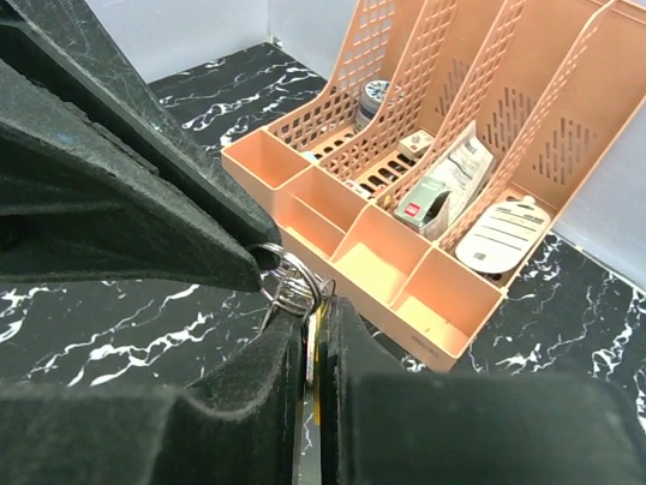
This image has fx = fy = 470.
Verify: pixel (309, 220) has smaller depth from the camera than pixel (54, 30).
no
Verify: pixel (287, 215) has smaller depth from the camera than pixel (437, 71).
yes
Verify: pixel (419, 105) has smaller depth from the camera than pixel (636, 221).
no
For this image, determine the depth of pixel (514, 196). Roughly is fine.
approx. 656 millimeters
